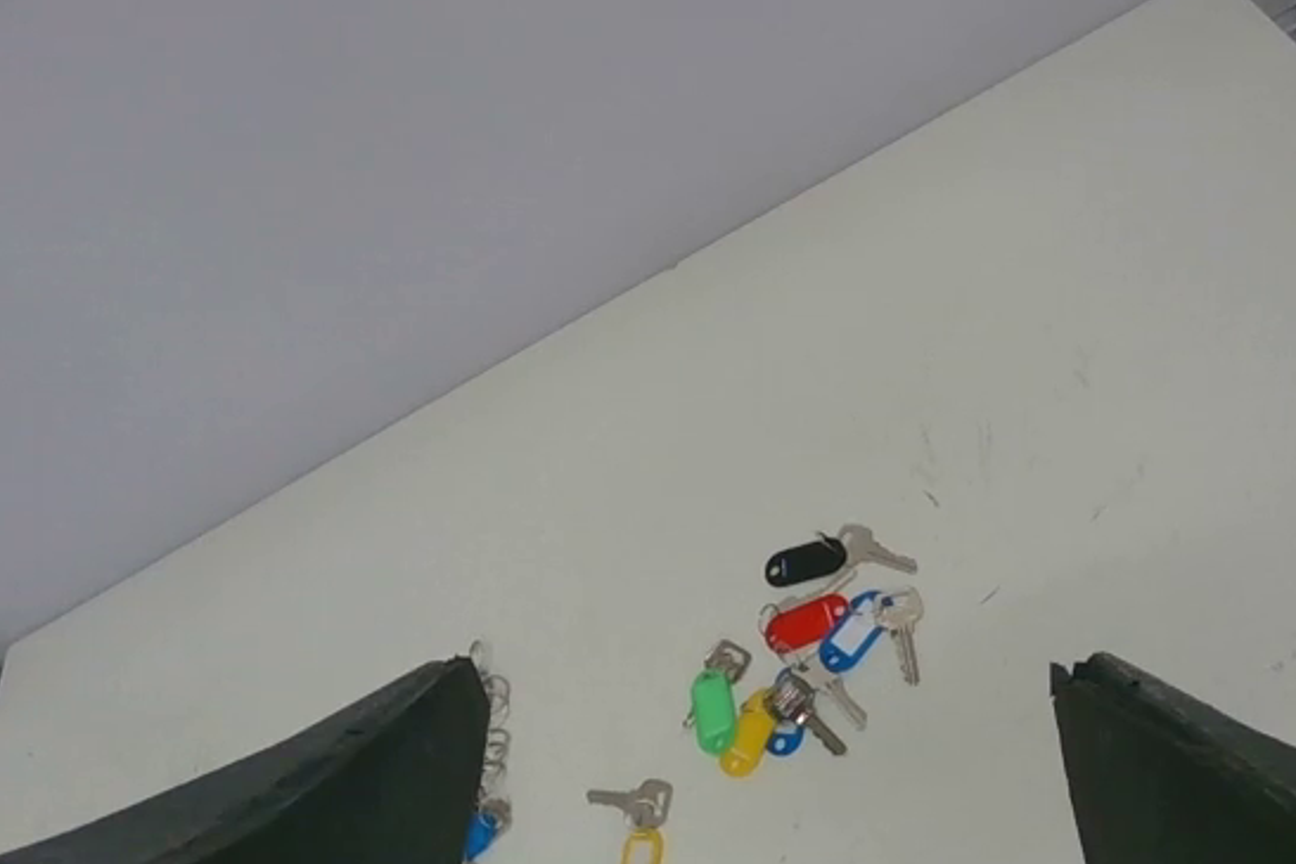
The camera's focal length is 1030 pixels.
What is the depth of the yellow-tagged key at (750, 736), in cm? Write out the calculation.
True size ≈ 4.0 cm
Opposite edges: (733, 776), (765, 702)
Size in the image = √((765 - 733)² + (776 - 702)²) = 81 px
Distance from the camera = focal length · true size / size in the image = 1030 · 4.0 / 81 = 50.9 cm
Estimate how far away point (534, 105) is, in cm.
61.5
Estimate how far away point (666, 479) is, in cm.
63.2
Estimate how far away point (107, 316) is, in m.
0.67
